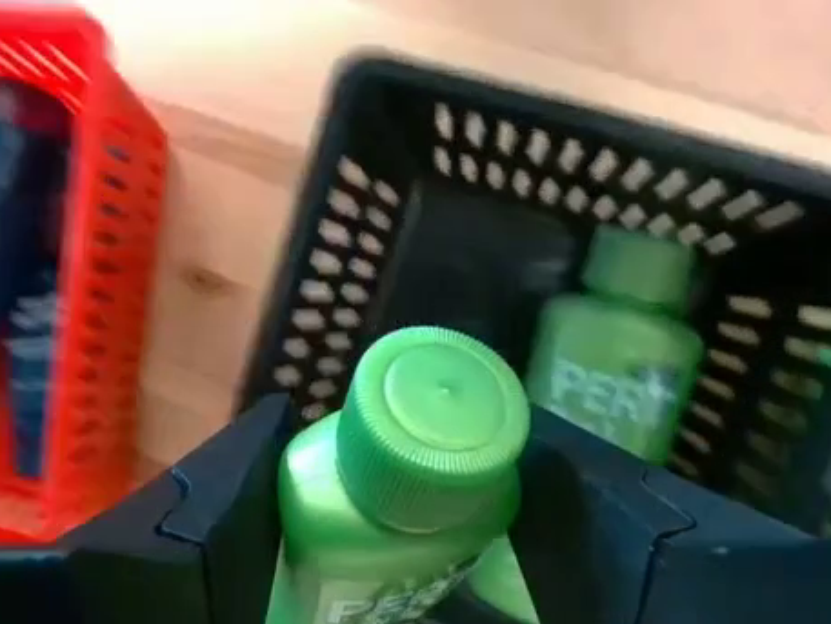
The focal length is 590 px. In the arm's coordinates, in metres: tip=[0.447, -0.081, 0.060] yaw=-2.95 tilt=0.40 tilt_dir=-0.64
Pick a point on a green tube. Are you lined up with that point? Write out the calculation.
Green tube: at (411, 477)
Spot straight below the gripper: (401, 425)
Error right in the picture ≈ 0.007 m
Error up in the picture ≈ 0.001 m
Picture right, in the arm's axes = (cos(yaw), sin(yaw)) = (cos(-2.95), sin(-2.95)) = (-0.982, -0.190)
Picture up, in the arm's axes = (-sin(yaw), cos(yaw)) = (0.190, -0.982)
Move = error right · picture right + error up · picture up = 0.007 · (-0.982, -0.190) + 0.001 · (0.190, -0.982) = (-0.007, -0.002) m
Target = tip + move = (0.447, -0.081) + (-0.007, -0.002) = (0.440, -0.083) m
Length of the move = √((-0.007)² + (-0.002)²) = 0.007 m
Lined up (within 0.02 m)? 0.007 < 0.02, so yes
